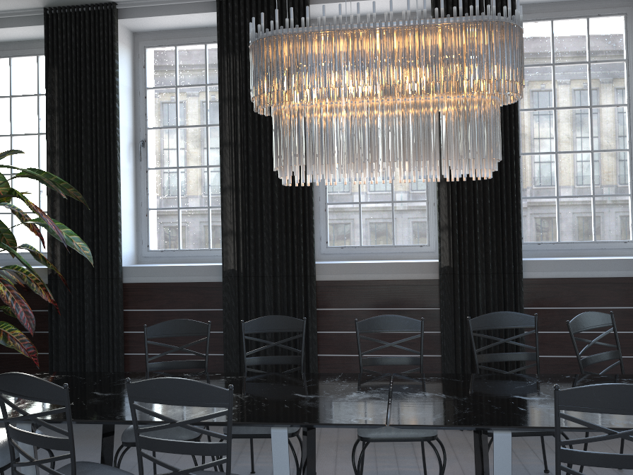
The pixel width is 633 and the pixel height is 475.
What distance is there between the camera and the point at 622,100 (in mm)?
4745

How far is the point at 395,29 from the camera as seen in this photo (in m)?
2.70

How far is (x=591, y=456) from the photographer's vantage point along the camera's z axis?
6.76 feet

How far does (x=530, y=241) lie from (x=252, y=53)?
2936mm

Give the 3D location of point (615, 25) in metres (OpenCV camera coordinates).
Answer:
(2.31, -1.64, 4.74)

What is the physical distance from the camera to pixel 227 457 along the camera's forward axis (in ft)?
7.53

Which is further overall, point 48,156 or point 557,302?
point 48,156

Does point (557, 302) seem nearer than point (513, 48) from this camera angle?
No

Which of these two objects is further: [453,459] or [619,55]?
[619,55]

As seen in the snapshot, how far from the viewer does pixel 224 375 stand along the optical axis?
134 inches

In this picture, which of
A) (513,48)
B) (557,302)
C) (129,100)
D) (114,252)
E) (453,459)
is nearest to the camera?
(513,48)

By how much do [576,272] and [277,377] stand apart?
2.42 meters

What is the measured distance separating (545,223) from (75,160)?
3.73 m

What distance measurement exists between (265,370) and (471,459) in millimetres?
1633

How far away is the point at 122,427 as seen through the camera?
15.9 ft

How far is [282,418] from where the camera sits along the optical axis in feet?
8.52

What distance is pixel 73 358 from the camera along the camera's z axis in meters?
5.01

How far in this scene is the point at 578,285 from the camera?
4.48m

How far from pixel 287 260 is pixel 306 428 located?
5.63 feet

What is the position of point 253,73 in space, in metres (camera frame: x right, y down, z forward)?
(-0.29, -0.76, 2.88)

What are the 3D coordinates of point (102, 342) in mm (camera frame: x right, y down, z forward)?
(-1681, 824, 4984)

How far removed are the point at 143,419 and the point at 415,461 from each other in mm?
2003

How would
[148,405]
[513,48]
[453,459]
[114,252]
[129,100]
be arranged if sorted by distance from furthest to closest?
[129,100] > [114,252] > [453,459] > [148,405] > [513,48]
